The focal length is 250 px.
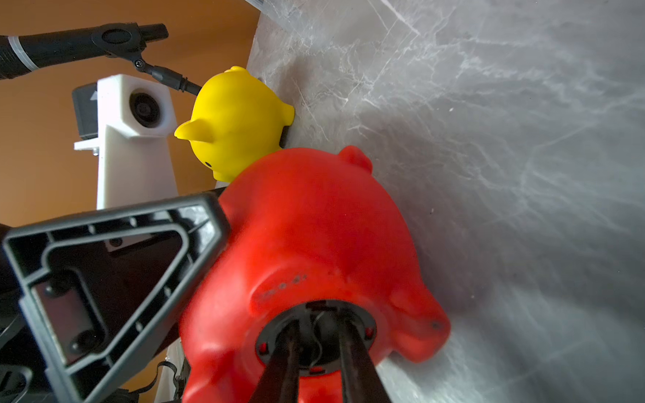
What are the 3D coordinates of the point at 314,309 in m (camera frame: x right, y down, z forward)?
(-0.003, 0.033, 0.082)

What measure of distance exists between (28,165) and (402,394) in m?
0.669

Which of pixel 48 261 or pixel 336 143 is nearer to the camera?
pixel 48 261

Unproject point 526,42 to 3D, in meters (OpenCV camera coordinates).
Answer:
(0.092, -0.067, 0.110)

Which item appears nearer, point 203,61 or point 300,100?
point 300,100

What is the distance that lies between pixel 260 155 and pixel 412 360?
225mm

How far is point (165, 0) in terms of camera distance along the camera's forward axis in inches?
20.03

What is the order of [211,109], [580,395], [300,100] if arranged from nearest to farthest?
[580,395] < [211,109] < [300,100]

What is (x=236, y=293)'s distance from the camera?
75 mm

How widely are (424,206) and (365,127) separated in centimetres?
7.9

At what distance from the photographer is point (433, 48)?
0.490ft

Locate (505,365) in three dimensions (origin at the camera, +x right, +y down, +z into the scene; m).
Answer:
(0.069, 0.058, 0.096)

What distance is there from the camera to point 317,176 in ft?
0.295

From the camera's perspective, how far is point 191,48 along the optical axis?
543 mm

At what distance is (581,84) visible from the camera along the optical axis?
9.3cm

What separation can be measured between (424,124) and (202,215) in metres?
0.127

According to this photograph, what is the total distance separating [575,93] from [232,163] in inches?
10.01

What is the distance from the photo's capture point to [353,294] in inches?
3.05

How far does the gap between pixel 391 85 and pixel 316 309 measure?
0.152 m

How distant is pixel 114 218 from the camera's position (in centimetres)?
8.2

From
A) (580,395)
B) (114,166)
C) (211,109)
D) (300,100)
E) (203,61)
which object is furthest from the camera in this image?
(203,61)

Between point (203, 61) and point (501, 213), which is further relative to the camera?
point (203, 61)

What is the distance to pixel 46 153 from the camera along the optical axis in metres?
0.445
